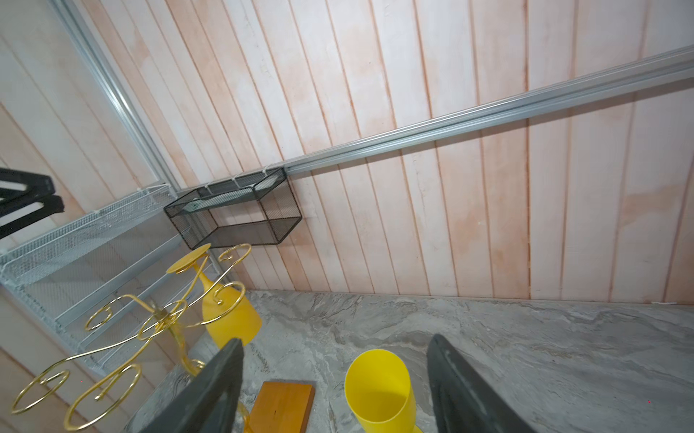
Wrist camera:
Q: How far forward, along the gripper's axis, is the yellow cup at (379, 394) from the tips of the jaws? In cm, please.
A: about 14.1 cm
Q: lateral delta fingertips to the yellow cup at (379, 394)
In cm, please.
A: right by 6.6 cm
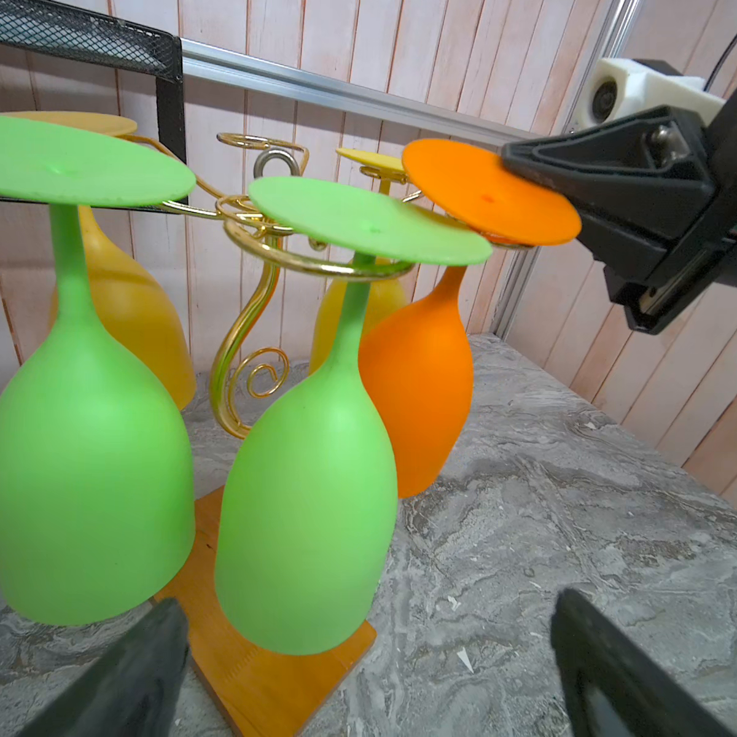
Q: How far forward, along the gripper's axis, is the stem at (75, 303) from the tips of the jaws? In cm, please.
A: about 7.8 cm
Q: lateral delta fingertips to the stem at (75, 303)
In cm, please.
A: left by 10.3 cm
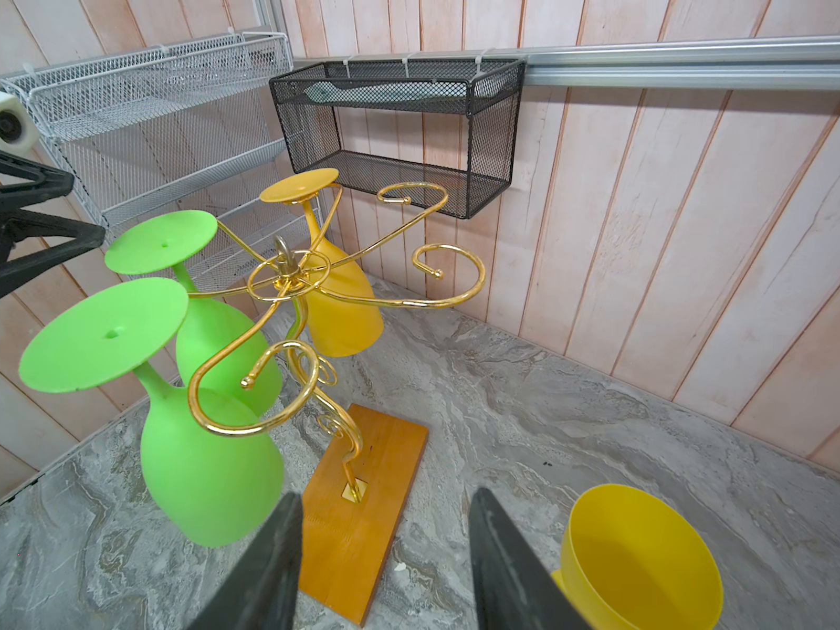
Q: How far forward, along the gripper's axis, is the yellow cup at (637, 576) from the tips of the jaws? In cm, please.
A: about 9.8 cm
Q: lateral delta fingertips to the yellow cup at (637, 576)
In cm, please.
A: right by 19.6 cm
